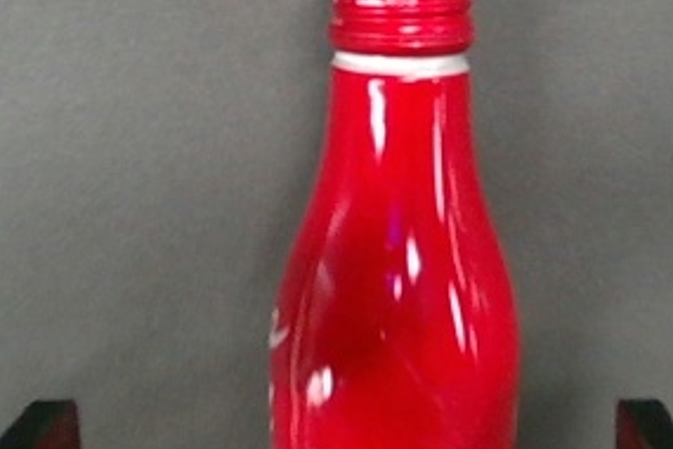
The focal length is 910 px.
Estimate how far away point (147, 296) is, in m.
0.208
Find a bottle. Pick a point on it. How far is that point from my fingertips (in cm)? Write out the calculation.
Where the fingertips would meet: at (338, 418), depth ≈ 15.5 cm
Bottle: at (393, 327), depth ≈ 16.6 cm
Forward = object depth - fingertip depth = 16.6 - 15.5 = 1.1 cm
Right of the fingertips ≈ 0.9 cm
Down from the fingertips ≈ -1.3 cm
Total distance = √(forward² + right² + down²) = √(1.1² + 0.9² + (-1.3)²) = 1.9 cm
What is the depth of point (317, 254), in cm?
17.3
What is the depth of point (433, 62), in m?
0.167
